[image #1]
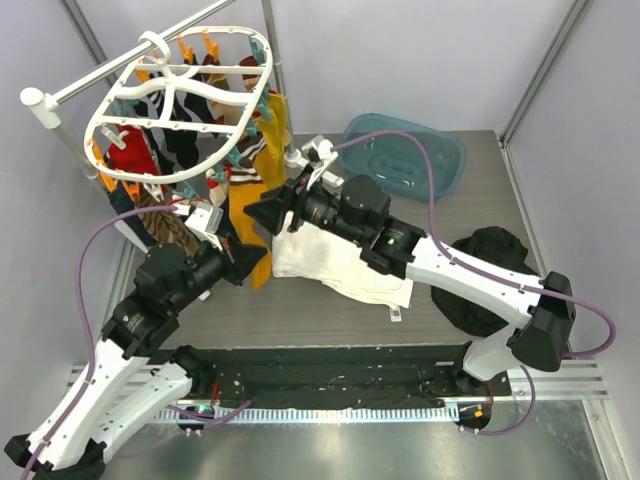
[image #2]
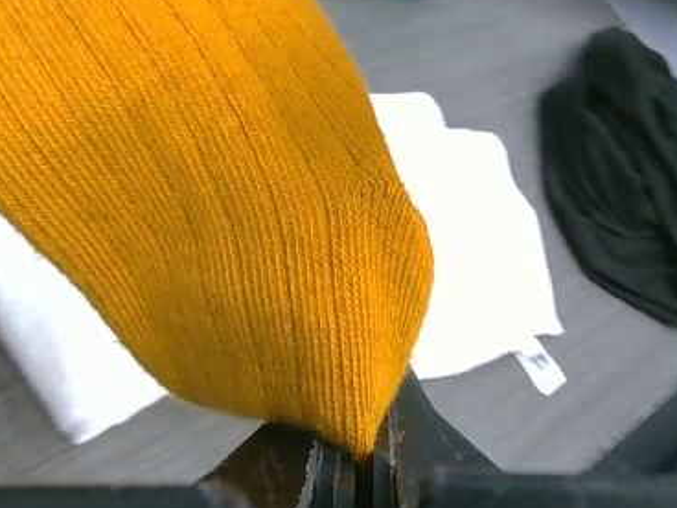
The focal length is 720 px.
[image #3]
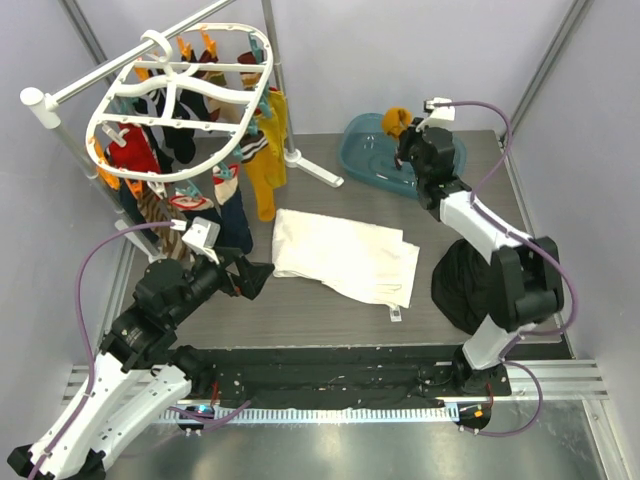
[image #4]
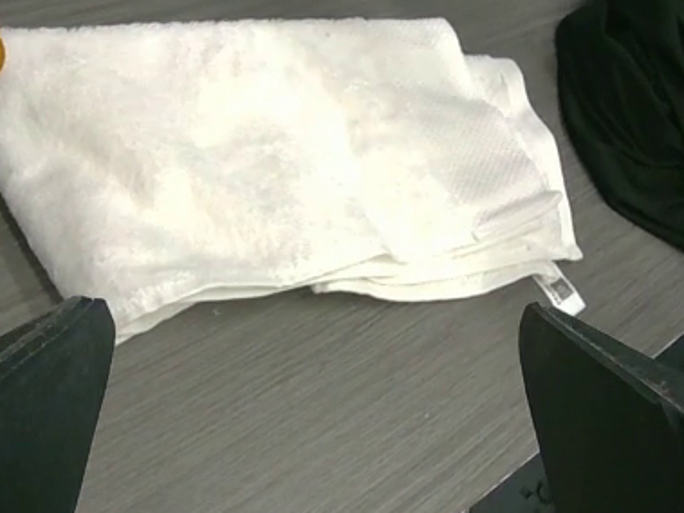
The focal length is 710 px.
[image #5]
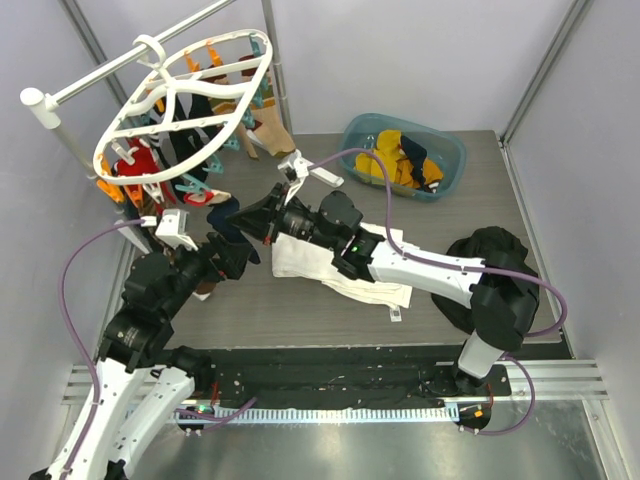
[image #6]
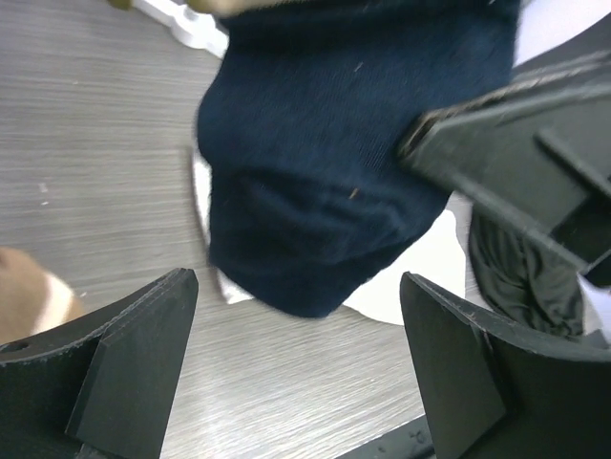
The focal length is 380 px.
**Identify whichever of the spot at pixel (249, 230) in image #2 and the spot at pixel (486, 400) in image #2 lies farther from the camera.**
the spot at pixel (486, 400) in image #2

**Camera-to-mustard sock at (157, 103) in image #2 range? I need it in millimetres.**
89 mm

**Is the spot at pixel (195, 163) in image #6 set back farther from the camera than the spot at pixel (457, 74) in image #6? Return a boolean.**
true

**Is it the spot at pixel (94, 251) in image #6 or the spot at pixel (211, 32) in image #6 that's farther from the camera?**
the spot at pixel (211, 32) in image #6

